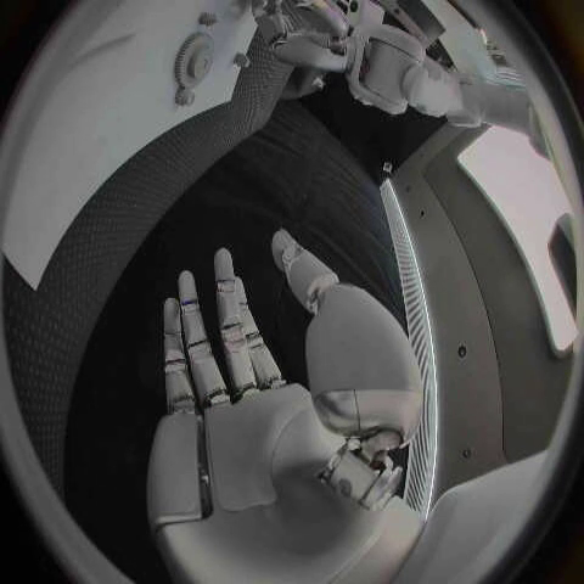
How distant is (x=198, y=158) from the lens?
0.955ft

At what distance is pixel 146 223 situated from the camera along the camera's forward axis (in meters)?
0.22

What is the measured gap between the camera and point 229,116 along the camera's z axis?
0.29 m

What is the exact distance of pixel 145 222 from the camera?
215 millimetres

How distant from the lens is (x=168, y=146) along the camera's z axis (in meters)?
0.17

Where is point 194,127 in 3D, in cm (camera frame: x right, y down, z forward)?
(-16.2, -23.0, 20.5)

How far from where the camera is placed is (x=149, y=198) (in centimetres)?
19.6

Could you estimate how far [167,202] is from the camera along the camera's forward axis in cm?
26.1

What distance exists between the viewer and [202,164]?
0.33 meters
